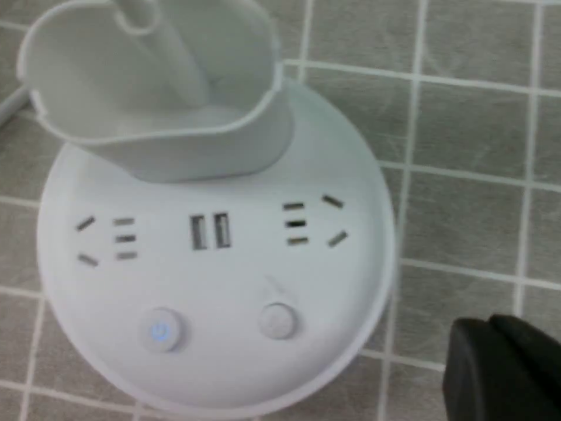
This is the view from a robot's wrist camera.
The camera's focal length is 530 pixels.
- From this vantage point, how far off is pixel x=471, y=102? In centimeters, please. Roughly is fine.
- approx. 22 cm
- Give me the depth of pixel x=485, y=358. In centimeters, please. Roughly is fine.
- approx. 9 cm
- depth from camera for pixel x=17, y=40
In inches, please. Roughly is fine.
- approx. 9 in
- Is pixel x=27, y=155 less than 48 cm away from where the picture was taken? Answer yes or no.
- yes
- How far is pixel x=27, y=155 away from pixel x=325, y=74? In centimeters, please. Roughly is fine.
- approx. 13 cm
